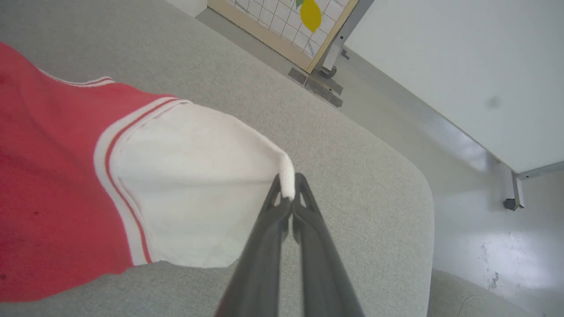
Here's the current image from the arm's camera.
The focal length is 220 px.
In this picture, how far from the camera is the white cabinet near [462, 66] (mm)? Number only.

811

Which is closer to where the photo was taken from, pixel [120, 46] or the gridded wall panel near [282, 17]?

pixel [120, 46]

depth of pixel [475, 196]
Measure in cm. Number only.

104.9

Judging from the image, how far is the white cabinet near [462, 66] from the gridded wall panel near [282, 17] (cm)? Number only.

71.3

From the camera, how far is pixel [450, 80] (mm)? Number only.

870

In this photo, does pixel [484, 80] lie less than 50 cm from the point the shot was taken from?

no

